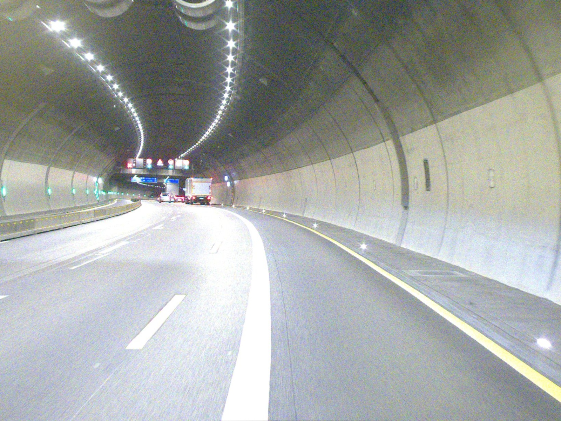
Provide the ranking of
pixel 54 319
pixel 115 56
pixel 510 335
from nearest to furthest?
pixel 510 335, pixel 54 319, pixel 115 56

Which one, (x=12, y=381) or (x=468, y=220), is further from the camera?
(x=468, y=220)

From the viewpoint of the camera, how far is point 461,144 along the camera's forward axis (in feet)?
82.4

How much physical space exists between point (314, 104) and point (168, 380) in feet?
143

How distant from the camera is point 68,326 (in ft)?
43.7

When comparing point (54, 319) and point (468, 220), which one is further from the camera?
point (468, 220)

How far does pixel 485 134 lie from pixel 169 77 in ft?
167

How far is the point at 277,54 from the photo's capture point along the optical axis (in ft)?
153

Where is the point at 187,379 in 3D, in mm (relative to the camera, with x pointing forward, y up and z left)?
(9509, -1327, 739)

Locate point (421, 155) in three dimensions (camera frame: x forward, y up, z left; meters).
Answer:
(31.50, 1.43, -3.72)

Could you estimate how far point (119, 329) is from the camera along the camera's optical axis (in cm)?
1293

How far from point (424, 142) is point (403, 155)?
4.81 meters

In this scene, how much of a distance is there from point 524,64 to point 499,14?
855mm

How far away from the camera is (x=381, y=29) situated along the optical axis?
26.6 meters

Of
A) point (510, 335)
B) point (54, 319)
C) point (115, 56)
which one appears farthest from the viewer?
point (115, 56)

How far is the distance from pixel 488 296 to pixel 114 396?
27.7ft

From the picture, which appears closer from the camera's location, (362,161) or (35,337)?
(35,337)

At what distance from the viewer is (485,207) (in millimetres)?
23067

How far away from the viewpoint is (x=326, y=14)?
102 ft

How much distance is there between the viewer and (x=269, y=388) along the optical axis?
9.16 meters

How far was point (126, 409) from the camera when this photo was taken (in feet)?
27.2

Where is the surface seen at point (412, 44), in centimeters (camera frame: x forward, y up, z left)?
(2495, 343, -275)

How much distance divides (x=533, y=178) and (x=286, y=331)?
289 inches
